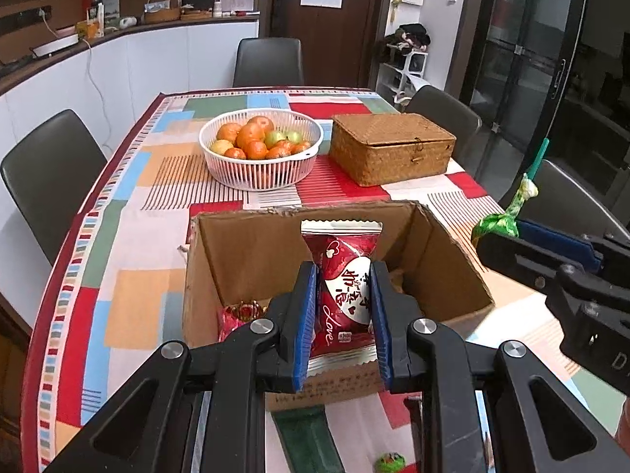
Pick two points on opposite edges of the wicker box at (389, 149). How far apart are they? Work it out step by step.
Actual size ≈ 27.5 cm
Opposite edges: (329, 150), (452, 148)
Size in the image = √((452 - 329)² + (150 - 148)²) = 123 px
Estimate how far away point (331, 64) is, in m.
2.297
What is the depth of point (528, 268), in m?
0.099
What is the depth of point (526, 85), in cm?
131.3
